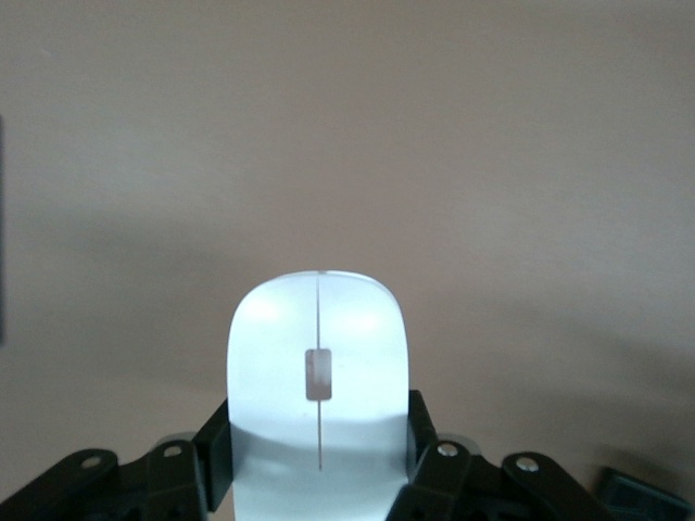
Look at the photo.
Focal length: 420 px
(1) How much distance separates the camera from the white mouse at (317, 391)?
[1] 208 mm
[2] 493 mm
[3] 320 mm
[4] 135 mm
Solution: 4
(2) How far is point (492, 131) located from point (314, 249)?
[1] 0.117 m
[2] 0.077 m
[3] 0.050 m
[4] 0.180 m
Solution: 4
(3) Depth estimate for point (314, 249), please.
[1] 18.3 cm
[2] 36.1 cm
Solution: 2
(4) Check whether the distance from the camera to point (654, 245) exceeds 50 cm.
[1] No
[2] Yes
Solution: 1
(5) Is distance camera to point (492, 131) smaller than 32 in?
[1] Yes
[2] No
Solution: 1
